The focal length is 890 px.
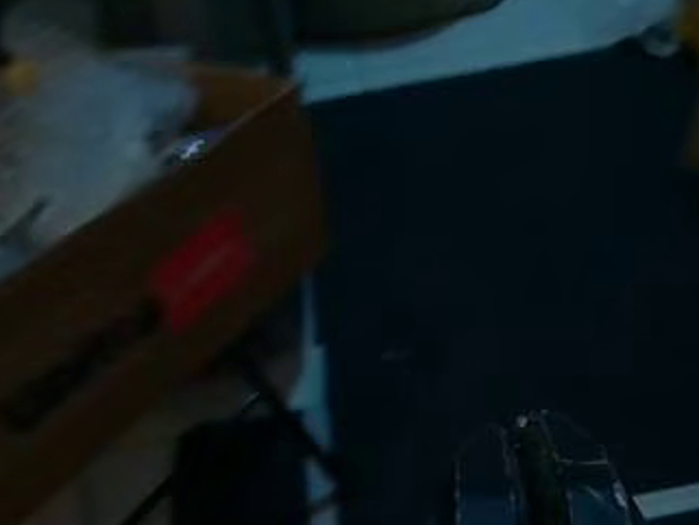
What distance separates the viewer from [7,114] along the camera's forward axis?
0.793 m

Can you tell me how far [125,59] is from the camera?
0.852 m

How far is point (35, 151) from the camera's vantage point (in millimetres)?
755

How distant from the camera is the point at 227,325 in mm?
761

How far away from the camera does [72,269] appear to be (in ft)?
2.033

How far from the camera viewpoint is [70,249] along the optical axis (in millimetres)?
614

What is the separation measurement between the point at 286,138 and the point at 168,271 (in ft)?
0.501

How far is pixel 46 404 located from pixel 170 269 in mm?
131

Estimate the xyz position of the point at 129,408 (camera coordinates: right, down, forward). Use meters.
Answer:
(-0.165, 0.112, 0.697)

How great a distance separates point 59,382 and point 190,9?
522 millimetres

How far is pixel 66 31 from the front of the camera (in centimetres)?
87.3

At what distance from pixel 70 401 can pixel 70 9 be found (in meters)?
0.408

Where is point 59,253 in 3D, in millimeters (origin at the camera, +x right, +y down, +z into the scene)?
(-185, -4, 607)

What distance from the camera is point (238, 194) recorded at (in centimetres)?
72.7

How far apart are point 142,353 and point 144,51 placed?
316 mm

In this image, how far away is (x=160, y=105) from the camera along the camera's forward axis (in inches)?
31.26

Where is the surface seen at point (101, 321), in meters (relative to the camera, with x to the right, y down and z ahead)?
(-0.172, 0.042, 0.650)
